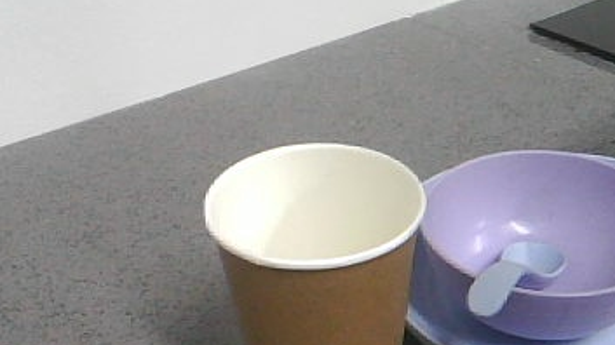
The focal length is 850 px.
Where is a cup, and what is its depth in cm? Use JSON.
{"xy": [312, 223], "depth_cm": 38.1}
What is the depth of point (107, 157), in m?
0.625
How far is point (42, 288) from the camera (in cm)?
50.2
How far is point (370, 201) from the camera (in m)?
0.371
